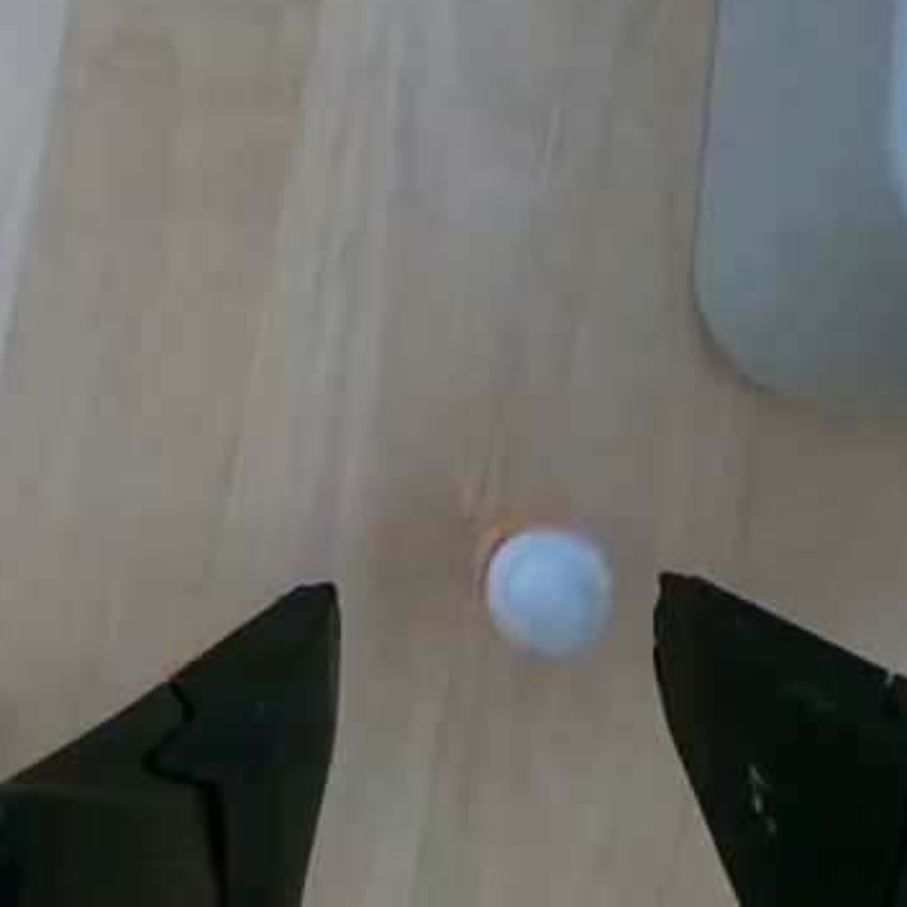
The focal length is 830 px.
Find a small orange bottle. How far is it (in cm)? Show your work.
Pixel: (547, 588)
Edge pixels: (477, 588), (611, 588)
Apparent size = 611 − 477 = 134 px
True size ≈ 1.9 cm
Depth = focal length × true size / apparent size = 830 × 1.9 / 134 = 11.8 cm
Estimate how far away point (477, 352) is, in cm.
15.4
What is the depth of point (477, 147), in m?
0.15
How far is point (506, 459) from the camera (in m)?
0.15
